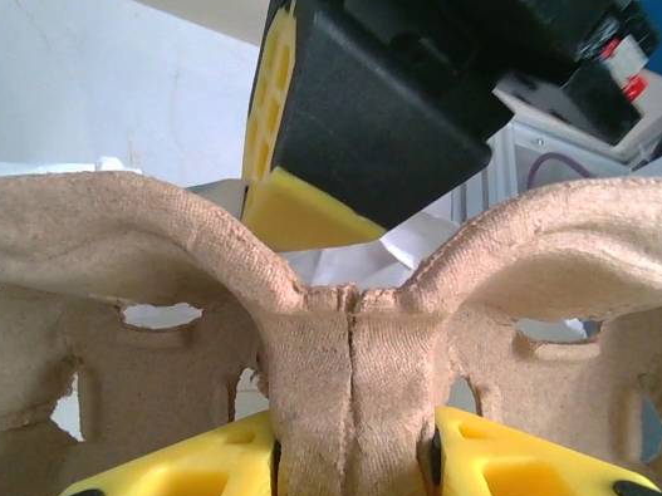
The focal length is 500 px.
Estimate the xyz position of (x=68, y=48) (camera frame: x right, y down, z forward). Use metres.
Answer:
(-0.258, -0.196, 0.492)

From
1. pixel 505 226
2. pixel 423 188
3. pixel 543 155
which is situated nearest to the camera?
pixel 505 226

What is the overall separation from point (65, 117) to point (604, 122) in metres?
0.471

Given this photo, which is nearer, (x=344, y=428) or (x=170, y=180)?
(x=344, y=428)

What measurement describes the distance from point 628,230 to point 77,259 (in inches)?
3.63

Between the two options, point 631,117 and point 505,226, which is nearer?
point 505,226

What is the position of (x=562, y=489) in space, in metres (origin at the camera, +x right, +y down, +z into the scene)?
(0.031, 0.032, 0.064)

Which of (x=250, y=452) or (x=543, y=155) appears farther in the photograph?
(x=543, y=155)

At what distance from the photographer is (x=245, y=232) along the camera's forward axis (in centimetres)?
7.6

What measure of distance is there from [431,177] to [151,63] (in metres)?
0.478

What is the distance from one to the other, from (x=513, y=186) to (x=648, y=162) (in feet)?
0.675

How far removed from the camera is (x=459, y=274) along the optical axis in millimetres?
73

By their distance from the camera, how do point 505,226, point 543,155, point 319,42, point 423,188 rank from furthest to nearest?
1. point 543,155
2. point 423,188
3. point 319,42
4. point 505,226

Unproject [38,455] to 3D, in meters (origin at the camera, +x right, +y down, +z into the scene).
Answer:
(-0.069, 0.049, 0.117)

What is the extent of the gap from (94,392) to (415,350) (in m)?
0.078

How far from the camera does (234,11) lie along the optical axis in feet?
1.958

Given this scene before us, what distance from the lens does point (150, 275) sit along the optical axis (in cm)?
9.7

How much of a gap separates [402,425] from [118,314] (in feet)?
0.229

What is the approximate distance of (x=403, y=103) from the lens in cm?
11.1

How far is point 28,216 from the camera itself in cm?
8.0

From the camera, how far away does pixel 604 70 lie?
0.313 ft

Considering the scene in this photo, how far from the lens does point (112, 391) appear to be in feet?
0.369

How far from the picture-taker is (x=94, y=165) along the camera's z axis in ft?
1.439
